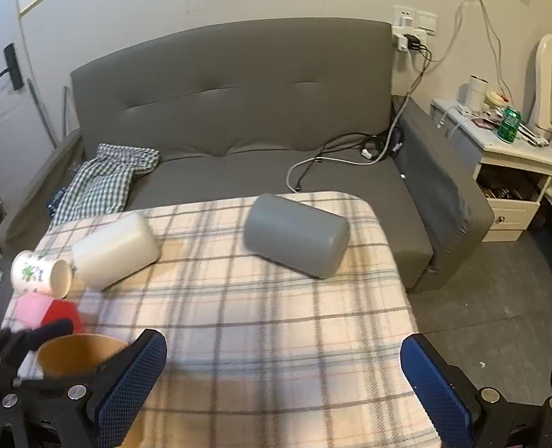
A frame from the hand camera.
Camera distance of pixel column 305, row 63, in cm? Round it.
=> Approx. 76 cm
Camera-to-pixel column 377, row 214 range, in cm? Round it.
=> Approx. 69 cm
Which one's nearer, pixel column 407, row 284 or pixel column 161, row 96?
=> Pixel column 407, row 284
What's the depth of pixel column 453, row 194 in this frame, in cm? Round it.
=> Approx. 54 cm
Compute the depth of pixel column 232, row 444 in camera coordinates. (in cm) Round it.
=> Approx. 18 cm
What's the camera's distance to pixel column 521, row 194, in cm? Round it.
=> Approx. 87 cm
